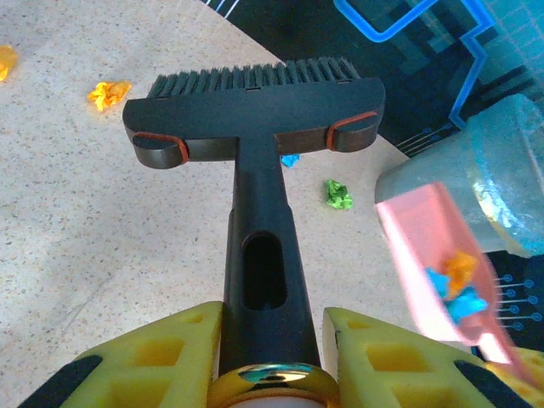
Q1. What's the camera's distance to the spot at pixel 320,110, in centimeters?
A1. Around 15.1 centimeters.

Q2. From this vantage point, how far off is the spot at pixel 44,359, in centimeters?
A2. The spot at pixel 44,359 sits about 28.8 centimeters away.

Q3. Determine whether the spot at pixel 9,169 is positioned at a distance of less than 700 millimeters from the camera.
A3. yes

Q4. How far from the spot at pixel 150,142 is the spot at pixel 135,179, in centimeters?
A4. Around 26.5 centimeters.

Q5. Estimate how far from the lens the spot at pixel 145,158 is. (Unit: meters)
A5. Approximately 0.149 meters.

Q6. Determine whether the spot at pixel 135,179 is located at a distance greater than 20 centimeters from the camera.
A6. yes

